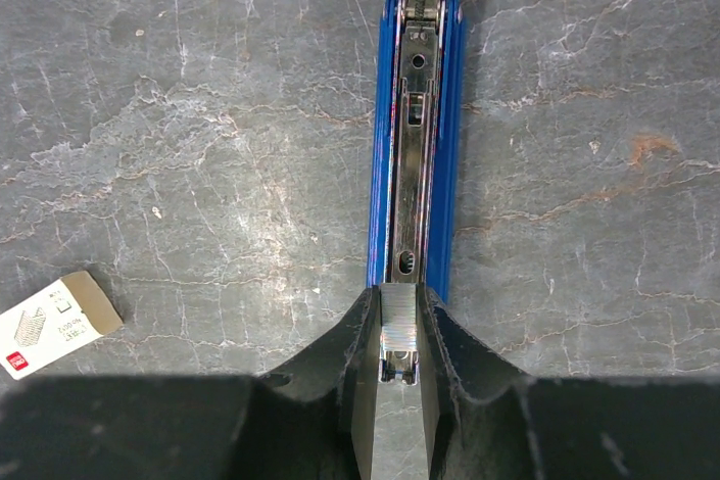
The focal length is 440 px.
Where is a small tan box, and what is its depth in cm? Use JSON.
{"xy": [66, 316], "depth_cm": 19.8}
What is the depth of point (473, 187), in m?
0.18
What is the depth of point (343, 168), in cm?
18.6
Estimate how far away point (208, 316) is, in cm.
21.0
